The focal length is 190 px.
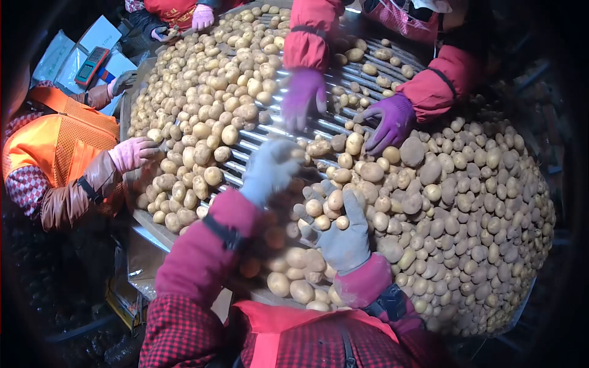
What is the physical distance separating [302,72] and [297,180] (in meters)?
0.245

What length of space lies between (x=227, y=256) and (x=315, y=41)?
0.467m

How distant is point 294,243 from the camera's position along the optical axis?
1.321 ft

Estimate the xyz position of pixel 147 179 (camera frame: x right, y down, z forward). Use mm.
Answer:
(-445, -23, 470)

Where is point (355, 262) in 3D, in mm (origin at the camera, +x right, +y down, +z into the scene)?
(104, 120, 268)

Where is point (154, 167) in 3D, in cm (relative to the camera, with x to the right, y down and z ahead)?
(-38.7, -5.6, 43.5)

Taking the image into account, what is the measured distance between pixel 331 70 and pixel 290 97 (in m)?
0.178

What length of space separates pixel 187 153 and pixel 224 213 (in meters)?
0.255

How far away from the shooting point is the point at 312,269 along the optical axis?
14.11 inches

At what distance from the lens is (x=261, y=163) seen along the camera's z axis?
311 mm

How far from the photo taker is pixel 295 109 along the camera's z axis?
0.393m

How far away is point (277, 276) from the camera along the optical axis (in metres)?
0.374

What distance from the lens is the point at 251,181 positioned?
313mm

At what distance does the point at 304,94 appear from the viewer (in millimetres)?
376

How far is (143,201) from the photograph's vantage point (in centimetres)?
42.6

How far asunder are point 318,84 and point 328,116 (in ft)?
0.300

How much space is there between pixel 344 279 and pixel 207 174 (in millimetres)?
361

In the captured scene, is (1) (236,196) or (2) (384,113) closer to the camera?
(1) (236,196)

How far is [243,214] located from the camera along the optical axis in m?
0.276
